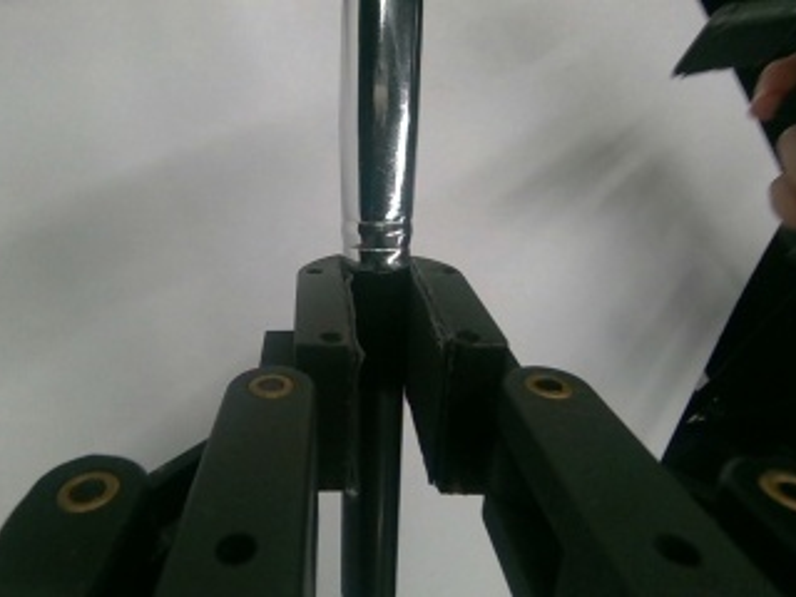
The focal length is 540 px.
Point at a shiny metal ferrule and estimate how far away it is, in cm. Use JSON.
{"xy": [369, 175], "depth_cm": 8.3}
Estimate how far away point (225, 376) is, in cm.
15.0
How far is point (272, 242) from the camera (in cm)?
16.8
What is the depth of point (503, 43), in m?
0.258
